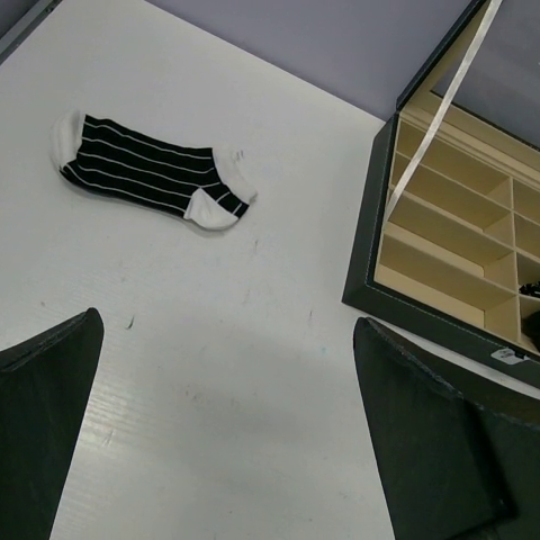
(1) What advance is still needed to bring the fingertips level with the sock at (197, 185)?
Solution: 25.8 cm
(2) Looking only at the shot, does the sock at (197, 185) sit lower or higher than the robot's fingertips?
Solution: higher
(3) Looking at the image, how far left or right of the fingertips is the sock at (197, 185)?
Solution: 4.4 cm to the left
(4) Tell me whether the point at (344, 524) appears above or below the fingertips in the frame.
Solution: below
